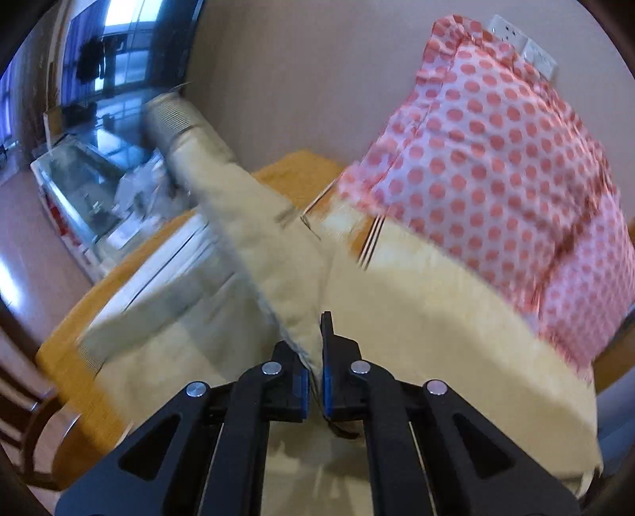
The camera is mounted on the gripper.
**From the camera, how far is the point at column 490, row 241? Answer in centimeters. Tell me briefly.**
35.7 cm, roughly.

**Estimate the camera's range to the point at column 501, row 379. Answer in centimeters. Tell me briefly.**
Roughly 23.1 cm from the viewpoint.

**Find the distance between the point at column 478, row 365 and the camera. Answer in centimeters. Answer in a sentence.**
The depth is 23.7 cm.

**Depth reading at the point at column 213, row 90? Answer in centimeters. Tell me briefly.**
52.0 cm.

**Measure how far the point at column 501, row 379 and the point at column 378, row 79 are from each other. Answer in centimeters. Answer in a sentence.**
They're about 57.4 cm apart.

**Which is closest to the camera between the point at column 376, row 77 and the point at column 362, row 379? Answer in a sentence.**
The point at column 362, row 379 is the nearer one.

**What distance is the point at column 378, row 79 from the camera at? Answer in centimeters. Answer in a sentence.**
It's about 39.7 cm away.

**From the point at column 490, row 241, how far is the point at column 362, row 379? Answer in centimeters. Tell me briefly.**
42.1 cm or so.

